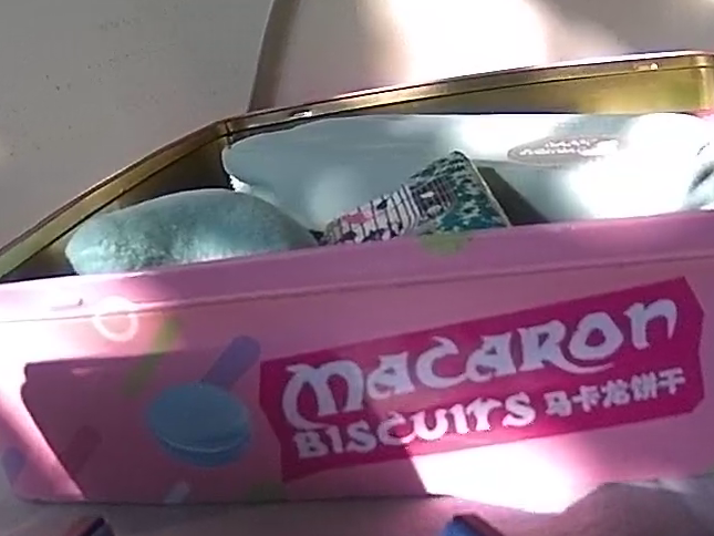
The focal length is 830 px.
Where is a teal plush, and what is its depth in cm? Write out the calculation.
Position in the image: (197, 226)
Edges: (66, 245), (286, 213)
Size in pixels = √((286 - 66)² + (245 - 213)²) = 222 px
Real size ≈ 6.7 cm
Depth = focal length × real size / size in pixels = 830 × 6.7 / 222 = 25.0 cm
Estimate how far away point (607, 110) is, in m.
0.433
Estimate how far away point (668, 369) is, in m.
0.181
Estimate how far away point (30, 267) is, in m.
0.274
